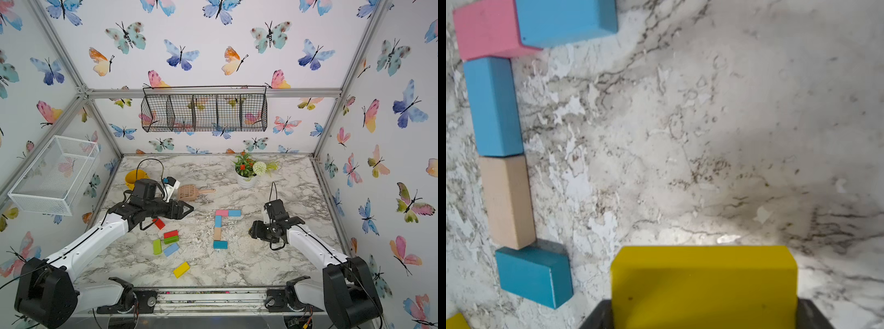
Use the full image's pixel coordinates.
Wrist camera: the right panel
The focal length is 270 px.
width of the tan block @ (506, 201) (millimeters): 33
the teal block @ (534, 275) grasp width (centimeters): 3.3
